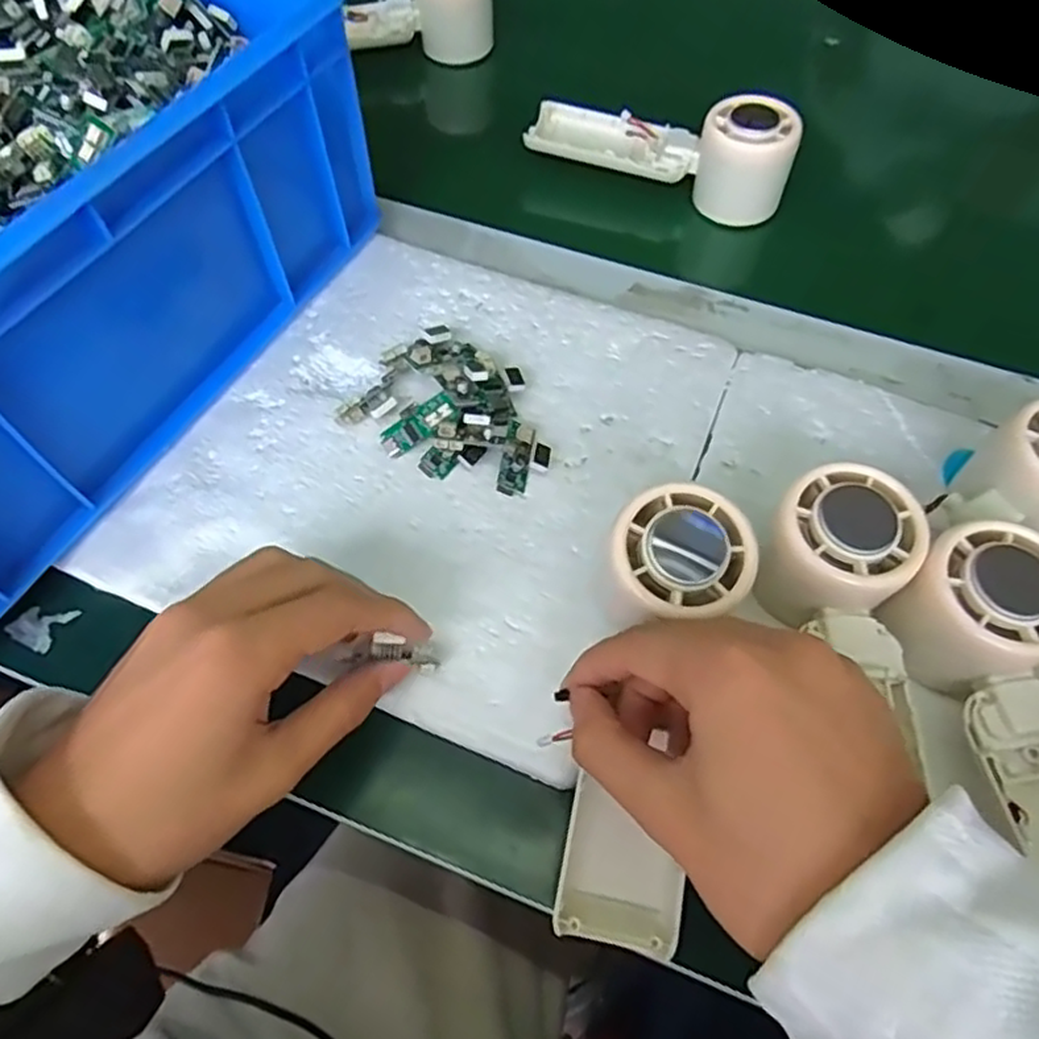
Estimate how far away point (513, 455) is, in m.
0.352
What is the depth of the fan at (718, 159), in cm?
46.5
